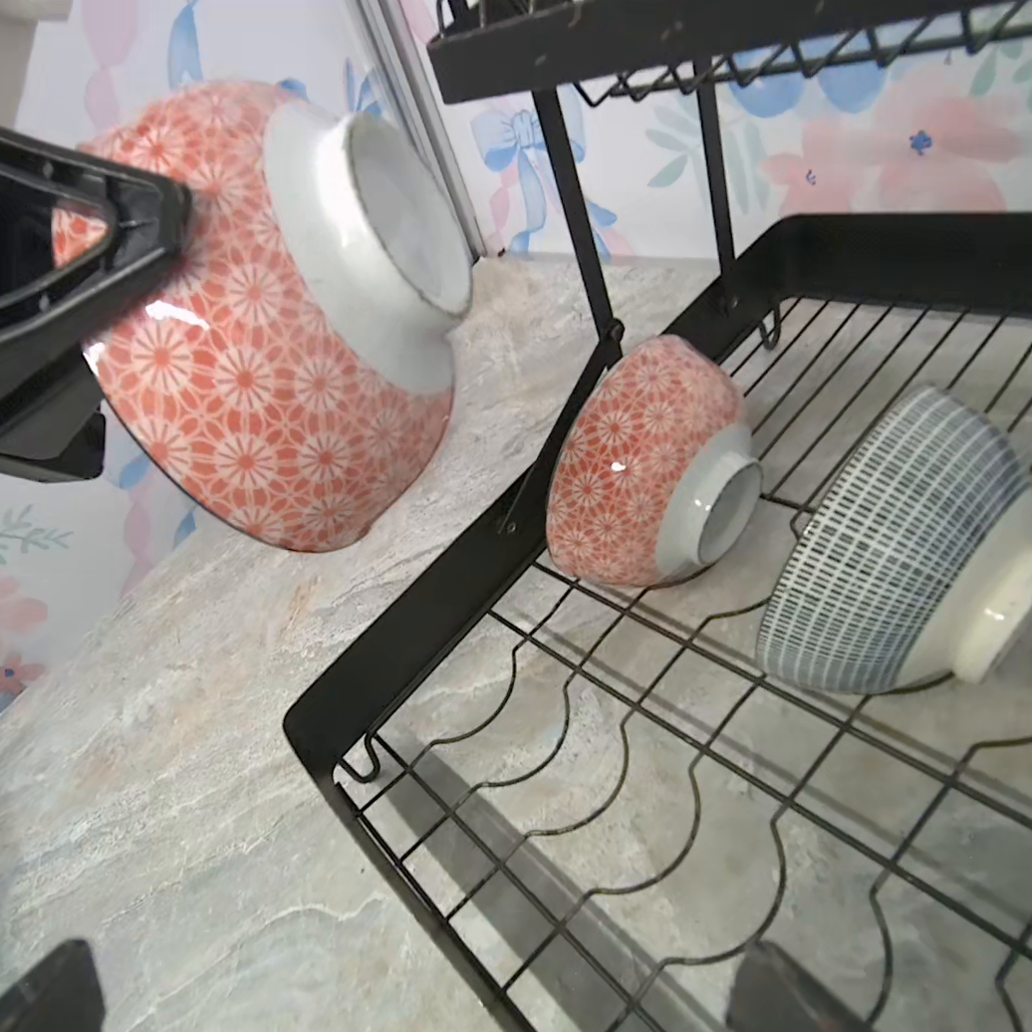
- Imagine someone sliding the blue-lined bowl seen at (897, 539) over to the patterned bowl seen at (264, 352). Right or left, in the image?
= left
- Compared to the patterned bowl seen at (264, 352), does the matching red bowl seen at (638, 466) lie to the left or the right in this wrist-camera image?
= right
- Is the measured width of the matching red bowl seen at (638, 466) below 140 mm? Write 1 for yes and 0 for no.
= 1
